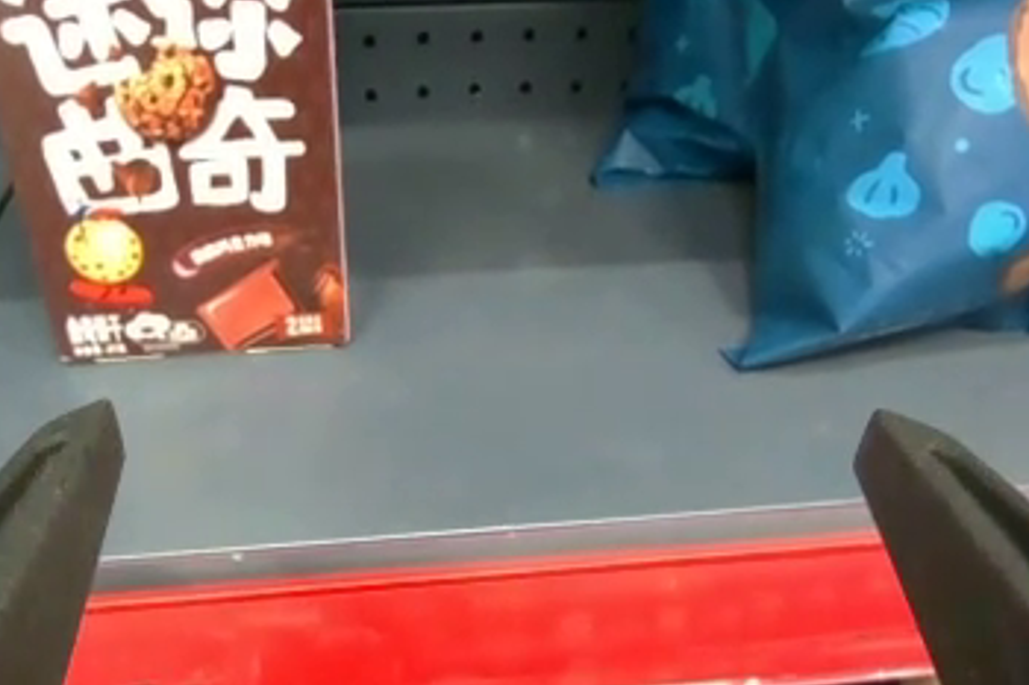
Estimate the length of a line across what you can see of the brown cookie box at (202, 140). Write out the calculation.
Physical size ≈ 9.4 cm
Edge pixels: (3, 151), (335, 133)
Size in the image = √((335 − 3)² + (151 − 133)²) = 332 px
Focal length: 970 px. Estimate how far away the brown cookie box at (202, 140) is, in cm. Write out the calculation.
Depth = focal length × physical size / size in the image = 970 × 9.4 / 332 = 27.5 cm
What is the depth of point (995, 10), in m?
0.27
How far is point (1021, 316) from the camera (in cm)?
31.3
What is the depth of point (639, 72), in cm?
41.4
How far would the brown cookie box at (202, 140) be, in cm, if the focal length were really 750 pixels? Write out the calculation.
Depth = focal length × physical size / size in the image = 750 × 9.4 / 332 = 21.2 cm
